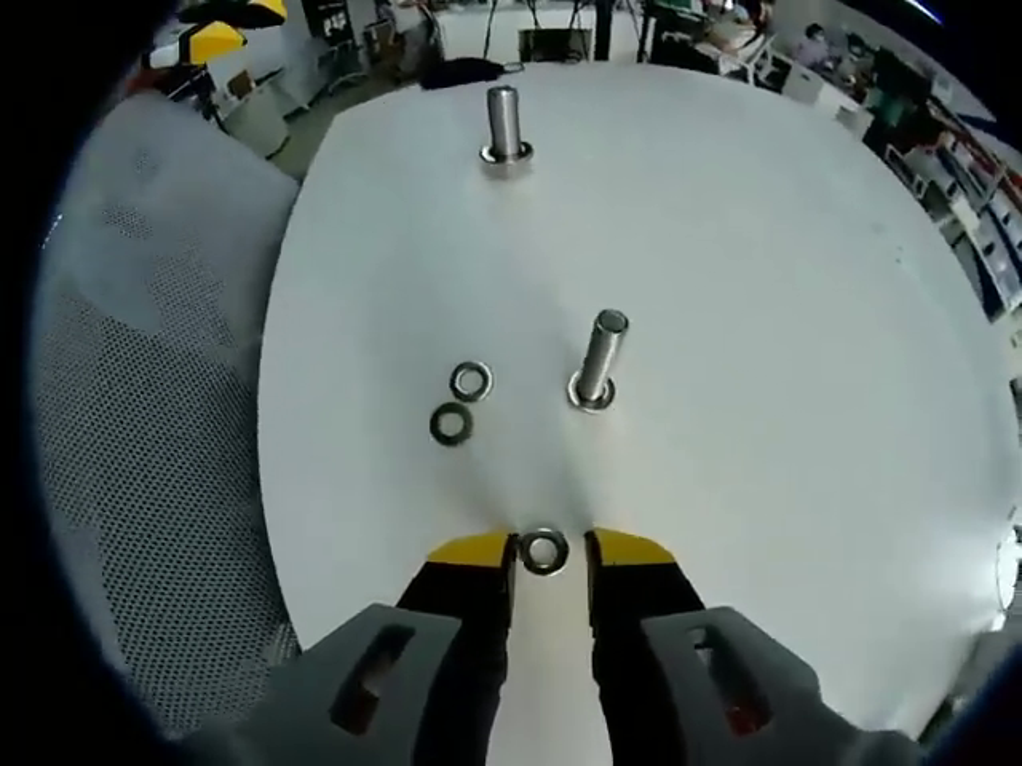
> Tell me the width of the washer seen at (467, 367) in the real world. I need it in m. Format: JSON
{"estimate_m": 0.020}
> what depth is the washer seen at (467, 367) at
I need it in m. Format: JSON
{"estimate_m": 0.152}
